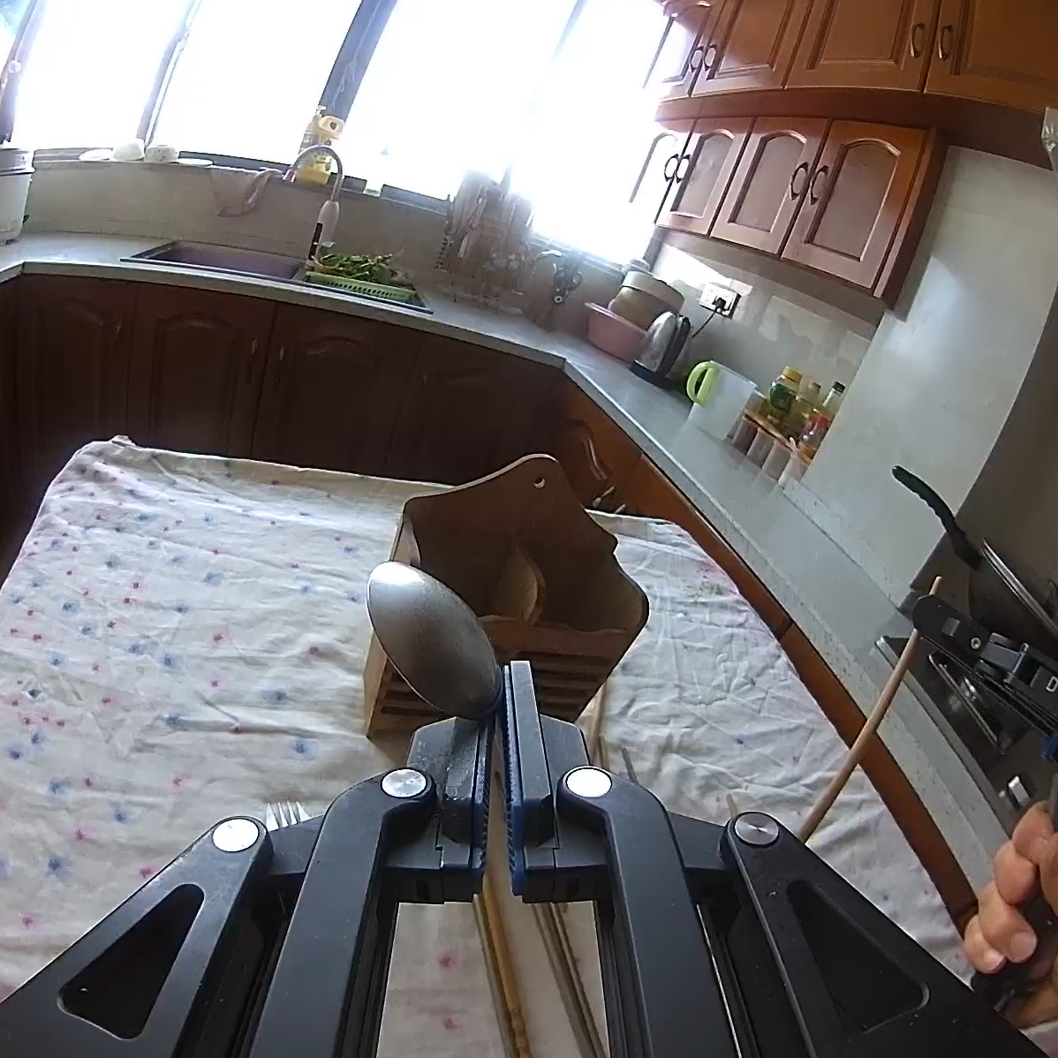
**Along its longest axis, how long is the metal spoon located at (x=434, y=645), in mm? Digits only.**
35

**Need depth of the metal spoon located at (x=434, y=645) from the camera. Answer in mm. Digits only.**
92

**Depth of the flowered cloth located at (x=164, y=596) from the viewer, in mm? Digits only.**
354

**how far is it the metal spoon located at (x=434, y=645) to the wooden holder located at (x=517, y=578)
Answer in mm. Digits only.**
227

